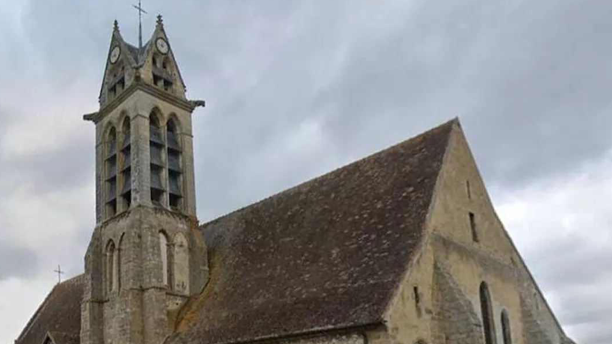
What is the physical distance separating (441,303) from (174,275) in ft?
38.8

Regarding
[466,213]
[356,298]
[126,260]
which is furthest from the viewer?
[126,260]

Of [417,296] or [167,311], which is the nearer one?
[417,296]

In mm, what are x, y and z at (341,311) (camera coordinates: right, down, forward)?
(985, 3875, 18721)

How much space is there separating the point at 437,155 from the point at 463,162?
5.53ft

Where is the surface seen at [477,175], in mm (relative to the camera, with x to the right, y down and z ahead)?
(6111, 125, 24099)

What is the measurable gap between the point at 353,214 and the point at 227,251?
7304mm

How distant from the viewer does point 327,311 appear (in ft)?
62.9

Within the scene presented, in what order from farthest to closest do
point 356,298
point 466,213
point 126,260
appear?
point 126,260 > point 466,213 > point 356,298

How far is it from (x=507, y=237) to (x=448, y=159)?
4.80m

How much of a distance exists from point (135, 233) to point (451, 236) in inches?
506

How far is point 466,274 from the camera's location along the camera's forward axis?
2131 centimetres

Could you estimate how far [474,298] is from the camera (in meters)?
21.3

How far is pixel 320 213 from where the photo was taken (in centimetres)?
2460

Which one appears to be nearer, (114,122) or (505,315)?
(505,315)

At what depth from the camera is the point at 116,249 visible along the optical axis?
28129 mm

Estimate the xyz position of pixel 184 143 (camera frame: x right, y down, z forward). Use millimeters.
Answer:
(-5520, -1283, 30766)

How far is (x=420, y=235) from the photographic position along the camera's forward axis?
19.5 meters

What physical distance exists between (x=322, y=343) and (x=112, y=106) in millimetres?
17102

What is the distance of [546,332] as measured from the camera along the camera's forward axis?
22.8 metres

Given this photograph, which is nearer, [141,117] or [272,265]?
[272,265]

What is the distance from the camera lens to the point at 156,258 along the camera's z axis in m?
26.7

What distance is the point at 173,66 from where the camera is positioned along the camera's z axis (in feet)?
104
